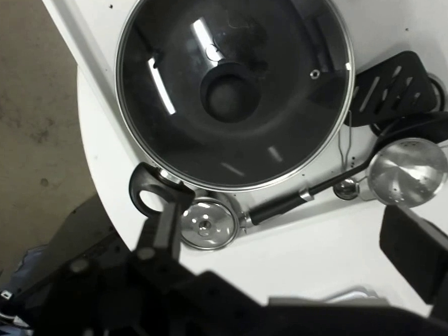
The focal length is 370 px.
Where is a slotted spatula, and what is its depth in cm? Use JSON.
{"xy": [395, 88], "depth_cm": 45.1}
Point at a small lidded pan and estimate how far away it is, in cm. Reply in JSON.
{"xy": [206, 225], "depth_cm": 53.7}
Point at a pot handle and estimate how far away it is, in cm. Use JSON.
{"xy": [135, 187], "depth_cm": 44.8}
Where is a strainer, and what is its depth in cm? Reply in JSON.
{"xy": [408, 172], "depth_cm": 46.4}
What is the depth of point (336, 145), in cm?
52.1
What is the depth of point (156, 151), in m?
0.44
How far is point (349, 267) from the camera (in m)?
0.60
